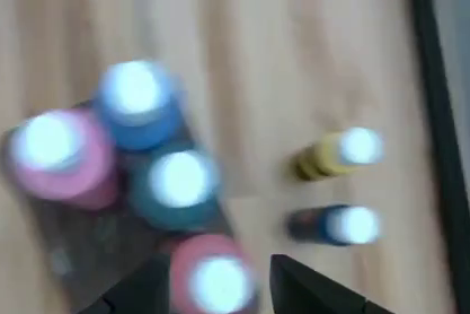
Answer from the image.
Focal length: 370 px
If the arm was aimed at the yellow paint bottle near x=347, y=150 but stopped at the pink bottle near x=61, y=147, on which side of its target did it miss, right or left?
left
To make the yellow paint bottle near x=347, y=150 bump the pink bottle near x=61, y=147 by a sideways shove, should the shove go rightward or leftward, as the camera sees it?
leftward
